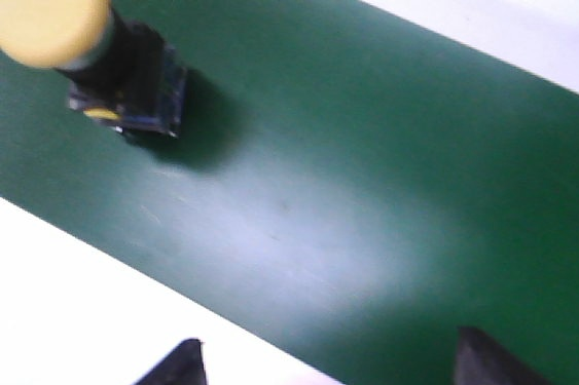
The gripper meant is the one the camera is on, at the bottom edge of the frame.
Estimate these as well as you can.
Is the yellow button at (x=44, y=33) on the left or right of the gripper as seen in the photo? left
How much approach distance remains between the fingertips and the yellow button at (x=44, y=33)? 61mm
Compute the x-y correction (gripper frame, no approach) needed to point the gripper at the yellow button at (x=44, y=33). 83mm to the left and 74mm up
